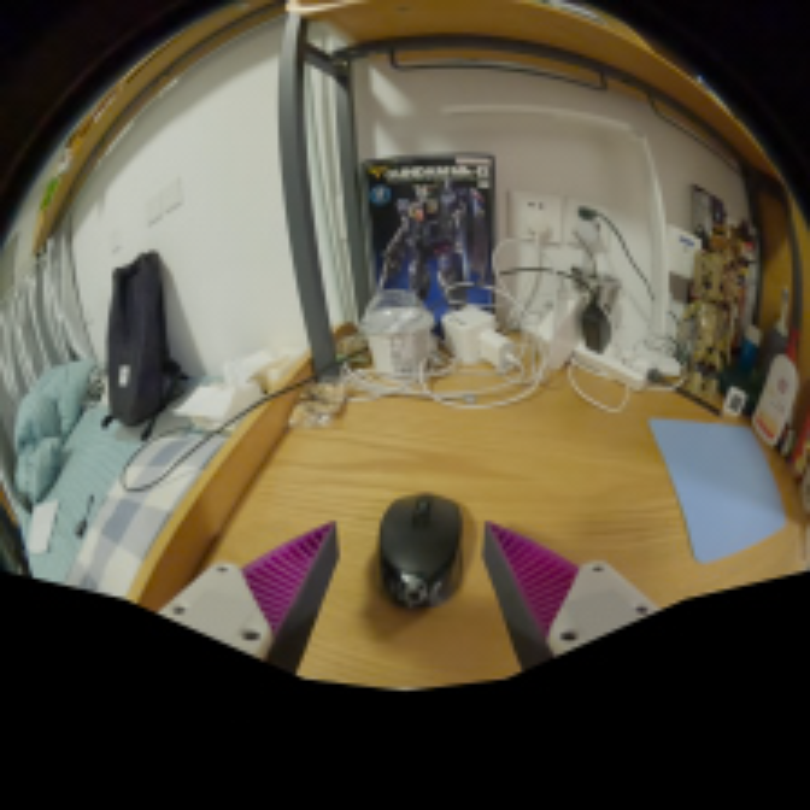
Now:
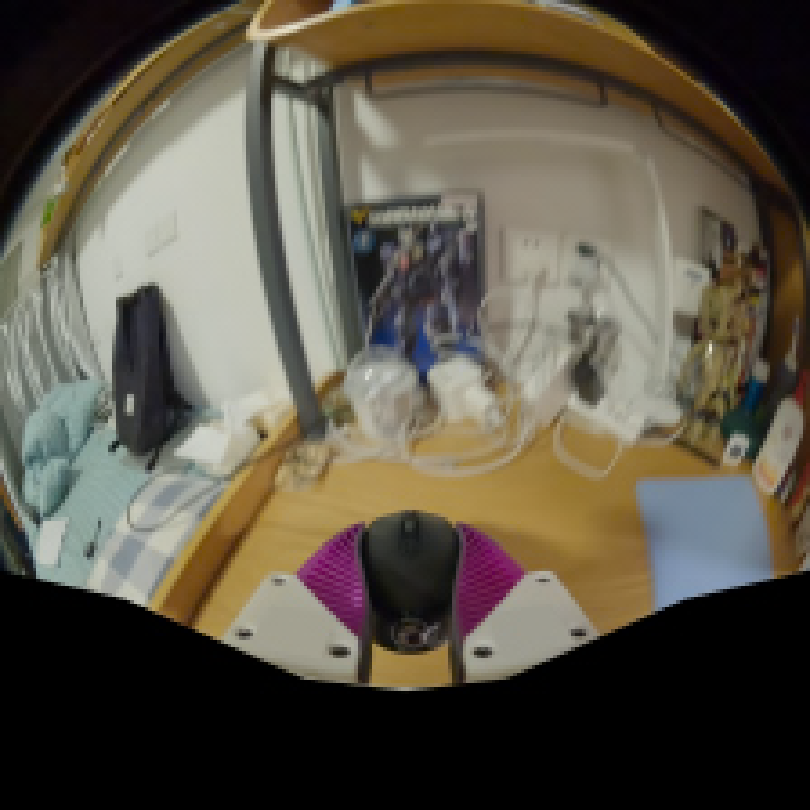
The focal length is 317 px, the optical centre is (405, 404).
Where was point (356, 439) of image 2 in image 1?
[372, 379]
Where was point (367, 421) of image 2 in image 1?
[383, 362]
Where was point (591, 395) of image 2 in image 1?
[598, 343]
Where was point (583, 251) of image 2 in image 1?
[585, 215]
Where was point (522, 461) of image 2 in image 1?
[539, 397]
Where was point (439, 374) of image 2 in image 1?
[453, 319]
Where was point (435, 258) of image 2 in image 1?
[450, 212]
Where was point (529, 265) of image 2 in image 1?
[535, 225]
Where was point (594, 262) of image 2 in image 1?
[595, 225]
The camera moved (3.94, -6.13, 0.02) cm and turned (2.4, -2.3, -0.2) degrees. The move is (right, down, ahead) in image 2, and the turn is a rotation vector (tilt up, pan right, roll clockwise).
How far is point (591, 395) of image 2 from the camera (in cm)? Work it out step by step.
Match in image 1: (598, 343)
Lens distortion: too large to triangulate
Estimated depth: about 36.8 cm
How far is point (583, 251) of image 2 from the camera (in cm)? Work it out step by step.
Match in image 1: (585, 215)
Lens distortion: too large to triangulate
Estimated depth: about 38.2 cm
